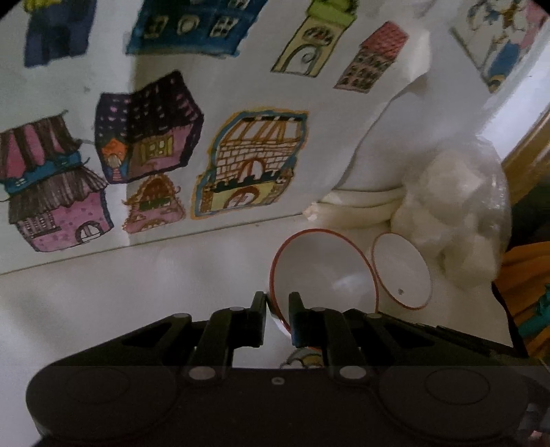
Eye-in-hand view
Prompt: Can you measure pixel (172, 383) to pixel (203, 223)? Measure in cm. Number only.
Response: 16.5

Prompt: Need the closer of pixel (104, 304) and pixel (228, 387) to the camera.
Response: pixel (228, 387)

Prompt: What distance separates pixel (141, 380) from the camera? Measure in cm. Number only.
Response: 4.9

